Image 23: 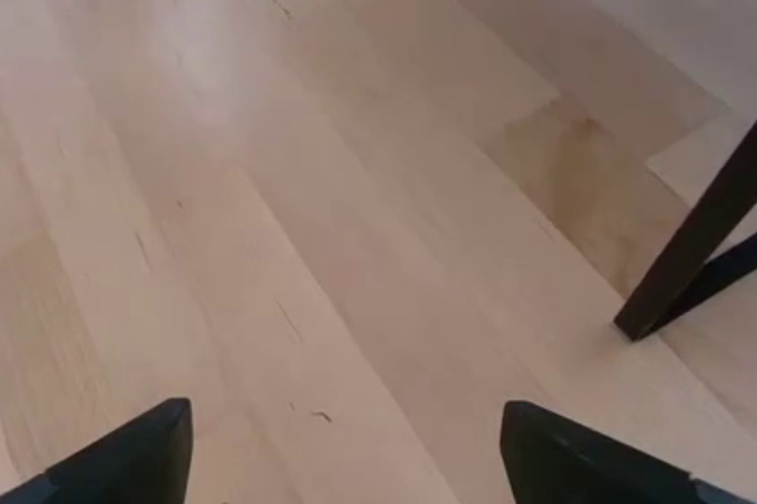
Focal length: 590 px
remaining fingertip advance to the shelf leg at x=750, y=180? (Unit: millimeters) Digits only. 37
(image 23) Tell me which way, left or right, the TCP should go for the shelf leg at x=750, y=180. right
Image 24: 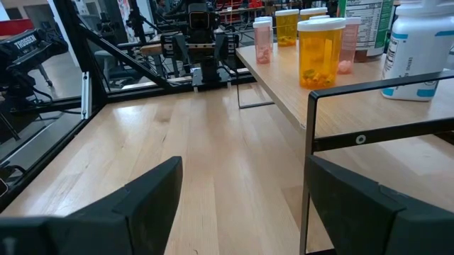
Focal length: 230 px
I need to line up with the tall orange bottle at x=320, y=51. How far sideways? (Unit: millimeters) right by 81
